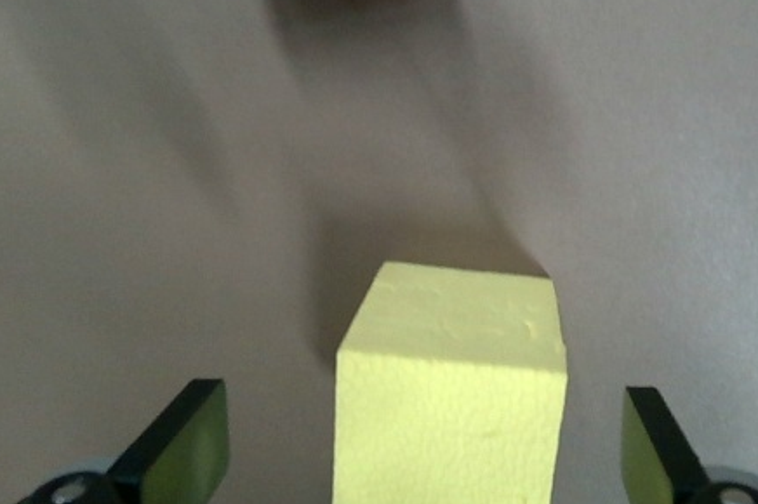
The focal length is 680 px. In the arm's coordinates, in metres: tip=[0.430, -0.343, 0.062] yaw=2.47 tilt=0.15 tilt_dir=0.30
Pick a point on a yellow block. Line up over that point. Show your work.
Yellow block: pixel (449, 411)
Spot straight below the gripper: (430, 401)
Gap right in the image ~ 0.005 m
Gap up in the image ~ -0.003 m
Image right, in the arm's axes = (cos(yaw), sin(yaw)) = (cos(2.47), sin(2.47)) = (-0.783, 0.622)
Image up, in the arm's axes = (-sin(yaw), cos(yaw)) = (-0.622, -0.783)
Move = gap right * image right + gap up * image up = 0.005 * (-0.783, 0.622) + (-0.003) * (-0.622, -0.783) = (-0.002, 0.005) m
New position = tip + move = (0.430, -0.343) + (-0.002, 0.005) = (0.428, -0.338) m
Distance to move = sqrt((-0.002)**2 + 0.005**2) = 0.005 m
Lined up before moving (within 0.02 m)? 0.005 < 0.02, so yes
